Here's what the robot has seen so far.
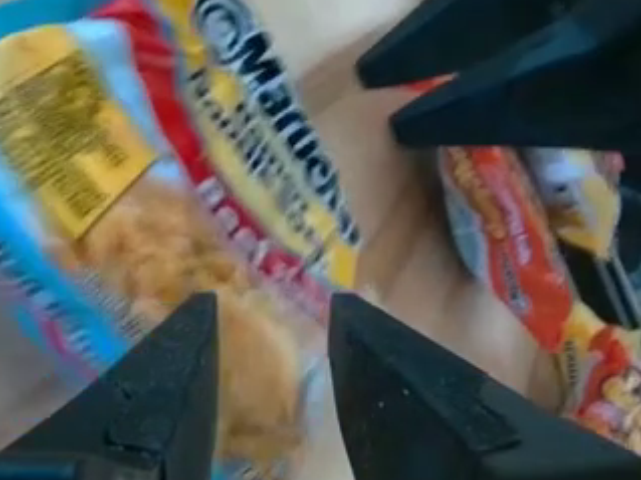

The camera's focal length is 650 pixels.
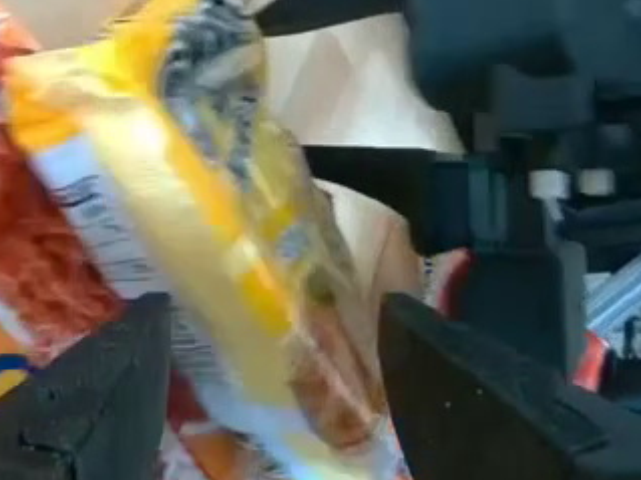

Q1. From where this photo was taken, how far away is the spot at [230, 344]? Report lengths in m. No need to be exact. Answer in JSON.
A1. {"answer_m": 0.13}

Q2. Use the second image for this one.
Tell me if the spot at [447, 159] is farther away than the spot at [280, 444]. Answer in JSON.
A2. {"answer": true}

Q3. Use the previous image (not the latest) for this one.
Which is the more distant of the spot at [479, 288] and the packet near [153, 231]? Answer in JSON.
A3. {"answer": "spot at [479, 288]"}

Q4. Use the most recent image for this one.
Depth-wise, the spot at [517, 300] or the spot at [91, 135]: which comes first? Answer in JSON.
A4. {"answer": "spot at [91, 135]"}

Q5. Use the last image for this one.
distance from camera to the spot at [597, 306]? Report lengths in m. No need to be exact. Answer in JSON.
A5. {"answer_m": 0.46}

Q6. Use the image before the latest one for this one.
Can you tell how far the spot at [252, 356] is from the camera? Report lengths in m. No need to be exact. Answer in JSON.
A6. {"answer_m": 0.15}

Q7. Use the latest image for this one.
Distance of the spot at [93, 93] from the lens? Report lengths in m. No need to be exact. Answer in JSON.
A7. {"answer_m": 0.11}

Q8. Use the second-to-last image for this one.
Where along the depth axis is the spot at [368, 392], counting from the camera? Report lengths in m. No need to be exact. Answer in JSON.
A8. {"answer_m": 0.09}

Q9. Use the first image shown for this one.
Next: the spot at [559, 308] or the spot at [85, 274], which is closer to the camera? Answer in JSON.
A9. {"answer": "spot at [85, 274]"}

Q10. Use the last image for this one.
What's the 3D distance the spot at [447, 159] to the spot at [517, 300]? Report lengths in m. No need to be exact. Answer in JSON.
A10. {"answer_m": 0.04}

